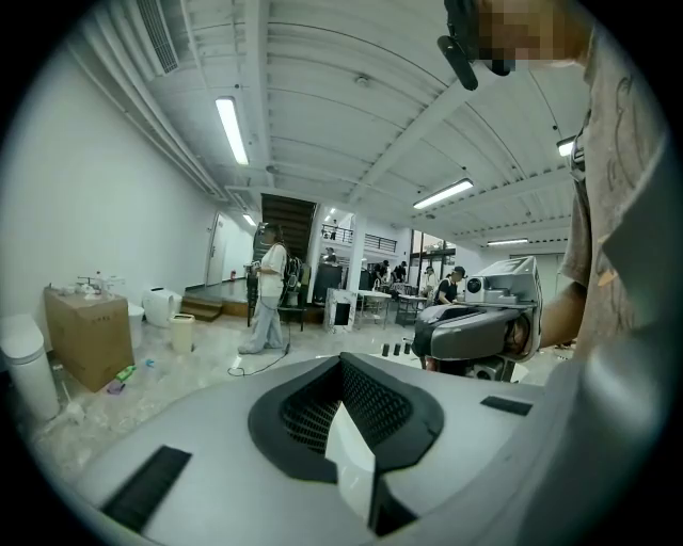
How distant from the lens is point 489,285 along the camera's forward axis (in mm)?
160

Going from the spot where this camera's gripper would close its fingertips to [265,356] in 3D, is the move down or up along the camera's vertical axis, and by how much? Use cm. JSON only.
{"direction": "down", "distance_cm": 93.6}

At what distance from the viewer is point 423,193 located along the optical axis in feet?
9.030

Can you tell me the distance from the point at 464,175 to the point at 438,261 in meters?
3.075

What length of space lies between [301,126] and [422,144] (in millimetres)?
1532

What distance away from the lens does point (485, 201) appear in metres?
2.093

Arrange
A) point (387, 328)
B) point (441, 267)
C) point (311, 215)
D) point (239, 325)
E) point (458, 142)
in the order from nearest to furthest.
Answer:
point (458, 142)
point (239, 325)
point (387, 328)
point (311, 215)
point (441, 267)

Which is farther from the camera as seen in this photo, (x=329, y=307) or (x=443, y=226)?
(x=443, y=226)

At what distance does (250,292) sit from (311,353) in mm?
1542

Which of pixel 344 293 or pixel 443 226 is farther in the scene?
pixel 443 226

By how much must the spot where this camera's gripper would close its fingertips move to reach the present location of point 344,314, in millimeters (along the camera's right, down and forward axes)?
(39, 696, 2790)

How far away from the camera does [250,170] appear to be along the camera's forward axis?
8.163ft

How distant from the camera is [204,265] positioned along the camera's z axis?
128.34 inches

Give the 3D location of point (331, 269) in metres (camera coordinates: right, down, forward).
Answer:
(-0.229, -0.089, 3.600)

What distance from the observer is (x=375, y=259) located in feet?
15.244

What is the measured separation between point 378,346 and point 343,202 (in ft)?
9.610

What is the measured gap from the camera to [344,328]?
2913 mm

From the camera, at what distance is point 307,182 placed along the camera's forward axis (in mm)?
2949

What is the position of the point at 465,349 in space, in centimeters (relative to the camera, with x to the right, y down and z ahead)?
(9.3, 5.7, 9.7)

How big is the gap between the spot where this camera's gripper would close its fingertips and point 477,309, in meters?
0.155

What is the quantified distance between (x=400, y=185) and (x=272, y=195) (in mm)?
2734

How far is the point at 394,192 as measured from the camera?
9.639 ft

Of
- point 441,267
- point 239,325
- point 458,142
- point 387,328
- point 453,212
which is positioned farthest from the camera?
point 441,267

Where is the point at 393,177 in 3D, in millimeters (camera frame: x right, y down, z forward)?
(889, -1653, 2475)

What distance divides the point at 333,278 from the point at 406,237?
9.433 ft

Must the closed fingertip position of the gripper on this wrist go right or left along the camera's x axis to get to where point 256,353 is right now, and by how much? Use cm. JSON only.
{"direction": "left", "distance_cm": 103.2}

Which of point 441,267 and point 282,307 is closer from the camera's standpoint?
point 282,307
